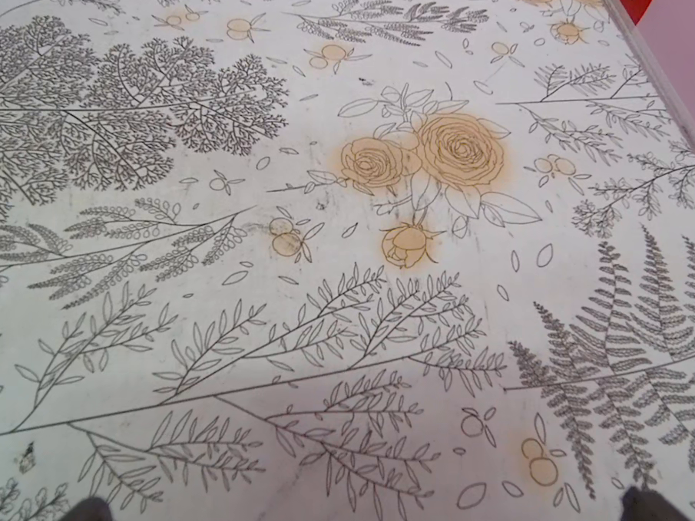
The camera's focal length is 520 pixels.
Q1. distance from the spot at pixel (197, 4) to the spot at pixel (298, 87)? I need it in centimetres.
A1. About 7.2 centimetres apart.

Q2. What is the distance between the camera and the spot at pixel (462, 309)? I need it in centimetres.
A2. Approximately 18.6 centimetres.

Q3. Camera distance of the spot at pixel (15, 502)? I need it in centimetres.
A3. The camera is 14.3 centimetres from the spot at pixel (15, 502).

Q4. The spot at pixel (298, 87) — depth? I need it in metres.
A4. Maybe 0.234 metres.

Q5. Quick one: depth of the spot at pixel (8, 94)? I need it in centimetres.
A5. That's 21.2 centimetres.

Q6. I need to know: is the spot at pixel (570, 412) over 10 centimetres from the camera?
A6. Yes.

